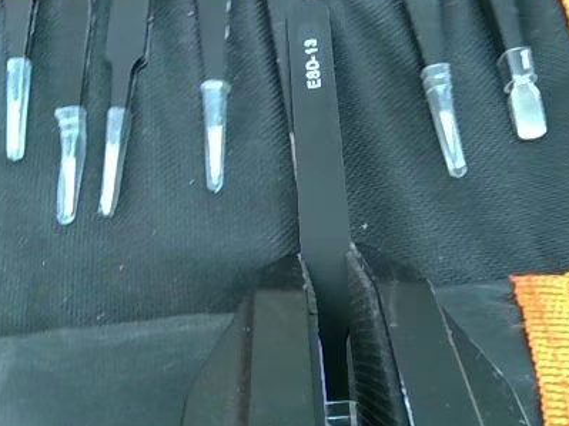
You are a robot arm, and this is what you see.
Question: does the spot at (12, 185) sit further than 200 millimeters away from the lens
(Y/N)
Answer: N

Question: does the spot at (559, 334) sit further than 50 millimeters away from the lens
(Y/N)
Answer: Y

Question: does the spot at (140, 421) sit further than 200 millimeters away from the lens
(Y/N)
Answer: N

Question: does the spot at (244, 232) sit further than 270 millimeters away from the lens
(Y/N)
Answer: N

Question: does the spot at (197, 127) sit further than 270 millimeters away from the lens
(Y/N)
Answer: N

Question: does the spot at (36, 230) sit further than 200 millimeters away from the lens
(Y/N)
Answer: N

